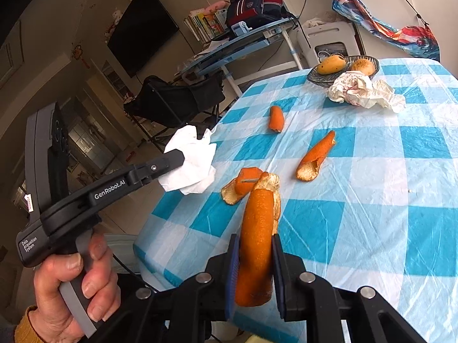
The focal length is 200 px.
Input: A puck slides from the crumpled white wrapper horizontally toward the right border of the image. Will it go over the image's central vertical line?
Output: no
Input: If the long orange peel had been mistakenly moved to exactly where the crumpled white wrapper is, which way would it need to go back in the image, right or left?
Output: left
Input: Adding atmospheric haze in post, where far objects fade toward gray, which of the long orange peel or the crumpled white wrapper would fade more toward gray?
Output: the crumpled white wrapper
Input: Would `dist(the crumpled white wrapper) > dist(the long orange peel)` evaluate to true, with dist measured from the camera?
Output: yes
